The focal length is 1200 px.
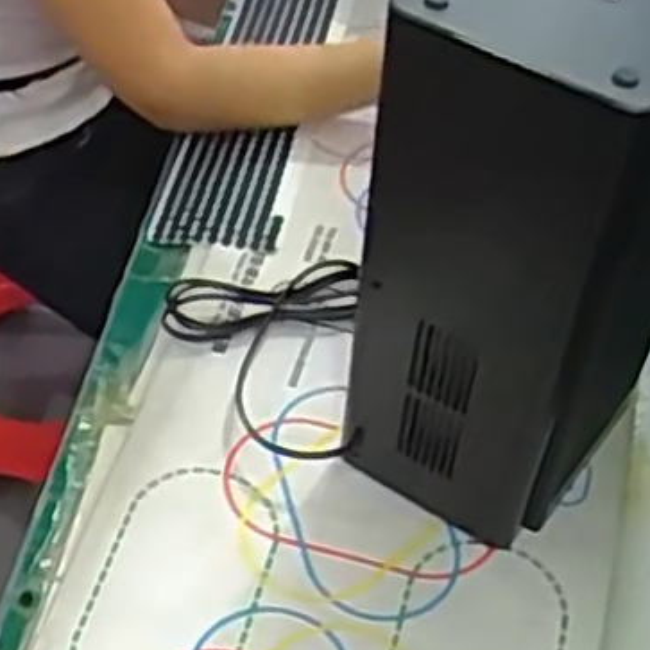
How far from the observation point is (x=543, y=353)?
0.760 m

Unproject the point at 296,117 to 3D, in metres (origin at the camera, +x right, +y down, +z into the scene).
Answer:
(-0.026, -0.180, 1.073)

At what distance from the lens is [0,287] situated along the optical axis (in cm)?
136.6

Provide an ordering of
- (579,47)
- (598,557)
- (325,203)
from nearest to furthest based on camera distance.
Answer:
(579,47) < (598,557) < (325,203)

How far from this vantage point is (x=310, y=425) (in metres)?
0.833

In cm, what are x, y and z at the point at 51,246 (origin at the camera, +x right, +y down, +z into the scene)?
(-27.7, -7.9, 121.4)

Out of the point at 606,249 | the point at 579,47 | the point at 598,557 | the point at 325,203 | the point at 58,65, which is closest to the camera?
the point at 579,47

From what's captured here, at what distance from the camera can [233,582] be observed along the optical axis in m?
0.752

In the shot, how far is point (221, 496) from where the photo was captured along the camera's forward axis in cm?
80.1

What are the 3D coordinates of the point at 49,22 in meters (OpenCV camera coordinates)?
(-0.246, -0.268, 1.089)

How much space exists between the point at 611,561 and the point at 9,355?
48.34 inches

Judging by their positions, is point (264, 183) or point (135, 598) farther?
point (264, 183)

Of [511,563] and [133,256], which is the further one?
[133,256]

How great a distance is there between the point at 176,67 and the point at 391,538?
0.490 metres

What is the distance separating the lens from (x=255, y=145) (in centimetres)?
102.4

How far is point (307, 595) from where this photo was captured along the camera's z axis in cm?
75.2

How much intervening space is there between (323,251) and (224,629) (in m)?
0.345

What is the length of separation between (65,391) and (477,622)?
115.5 centimetres

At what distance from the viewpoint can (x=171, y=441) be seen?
2.700 ft

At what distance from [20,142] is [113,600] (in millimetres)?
610

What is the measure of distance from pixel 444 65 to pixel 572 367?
253mm

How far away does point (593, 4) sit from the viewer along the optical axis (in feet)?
1.912

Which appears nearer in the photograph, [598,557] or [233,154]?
[598,557]
